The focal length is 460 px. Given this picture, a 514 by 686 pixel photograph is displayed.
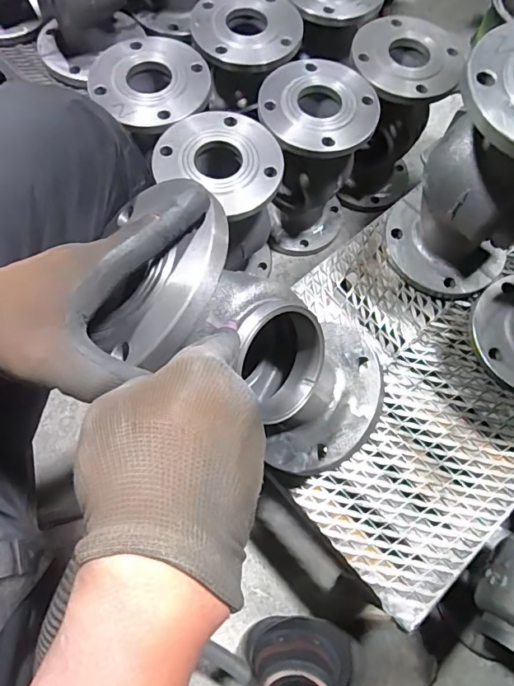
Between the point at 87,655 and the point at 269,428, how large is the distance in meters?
0.365

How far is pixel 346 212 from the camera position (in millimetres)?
921

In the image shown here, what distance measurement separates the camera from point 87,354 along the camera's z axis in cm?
26.1

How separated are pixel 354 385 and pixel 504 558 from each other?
0.325 metres

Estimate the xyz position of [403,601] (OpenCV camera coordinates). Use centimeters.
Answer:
(16.3, 28.8, 51.2)

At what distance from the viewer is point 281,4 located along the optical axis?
74.1 cm

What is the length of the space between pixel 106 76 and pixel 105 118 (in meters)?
0.381

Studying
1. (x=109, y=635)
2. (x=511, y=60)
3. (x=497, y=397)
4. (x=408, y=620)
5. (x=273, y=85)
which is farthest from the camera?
(x=273, y=85)

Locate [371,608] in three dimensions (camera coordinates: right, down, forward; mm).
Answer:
(172, 397, 686)

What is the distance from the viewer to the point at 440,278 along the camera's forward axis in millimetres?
644

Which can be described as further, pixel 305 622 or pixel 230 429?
pixel 305 622

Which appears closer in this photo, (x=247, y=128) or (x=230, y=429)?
(x=230, y=429)

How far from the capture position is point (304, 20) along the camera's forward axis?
76.4 centimetres

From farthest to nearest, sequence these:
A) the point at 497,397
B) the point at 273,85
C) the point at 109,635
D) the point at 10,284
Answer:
the point at 273,85, the point at 497,397, the point at 10,284, the point at 109,635

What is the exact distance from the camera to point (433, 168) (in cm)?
53.6

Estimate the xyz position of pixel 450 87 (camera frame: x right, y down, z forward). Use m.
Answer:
(0.291, -0.385, 0.685)

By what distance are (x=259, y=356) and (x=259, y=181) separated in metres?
0.286

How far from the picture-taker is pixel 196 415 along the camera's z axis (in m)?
0.210

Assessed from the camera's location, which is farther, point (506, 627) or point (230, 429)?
point (506, 627)

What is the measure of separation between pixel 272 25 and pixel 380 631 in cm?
90.9

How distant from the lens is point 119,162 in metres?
0.364

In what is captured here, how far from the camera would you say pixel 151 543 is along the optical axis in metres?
0.172

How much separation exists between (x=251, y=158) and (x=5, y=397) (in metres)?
0.431
